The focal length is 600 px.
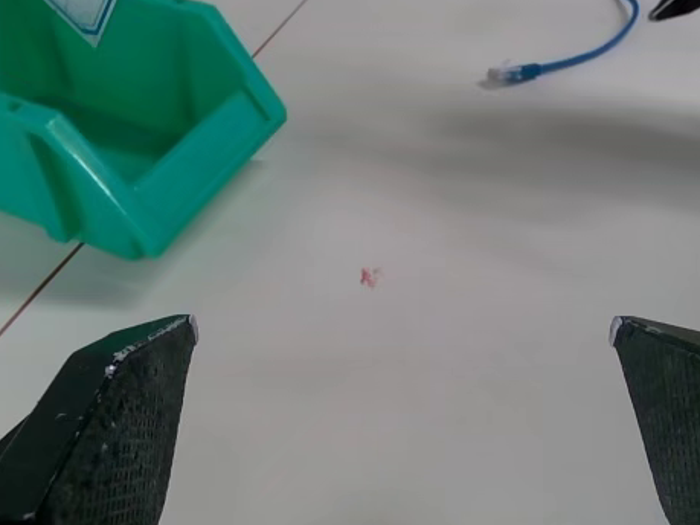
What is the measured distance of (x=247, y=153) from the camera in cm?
28.9

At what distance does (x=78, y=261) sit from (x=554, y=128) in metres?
0.272

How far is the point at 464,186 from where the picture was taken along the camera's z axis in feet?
1.045

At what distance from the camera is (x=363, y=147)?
33.9 cm

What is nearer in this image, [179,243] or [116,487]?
[116,487]

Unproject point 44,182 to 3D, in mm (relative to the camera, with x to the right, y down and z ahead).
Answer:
(-122, -32, 241)

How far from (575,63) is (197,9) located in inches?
10.42

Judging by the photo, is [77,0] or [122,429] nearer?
[122,429]

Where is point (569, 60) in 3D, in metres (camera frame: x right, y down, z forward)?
(0.150, -0.138, 0.418)

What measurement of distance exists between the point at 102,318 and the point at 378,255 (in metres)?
0.122

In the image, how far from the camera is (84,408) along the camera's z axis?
65 millimetres

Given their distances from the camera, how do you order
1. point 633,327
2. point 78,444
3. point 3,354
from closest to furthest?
1. point 78,444
2. point 633,327
3. point 3,354

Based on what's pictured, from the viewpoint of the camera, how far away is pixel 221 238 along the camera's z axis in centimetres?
28.4

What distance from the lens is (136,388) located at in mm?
75

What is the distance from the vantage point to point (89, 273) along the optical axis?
0.260 metres

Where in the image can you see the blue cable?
[577, 60]

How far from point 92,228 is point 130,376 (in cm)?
20.4

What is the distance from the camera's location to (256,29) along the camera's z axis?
42.6 cm
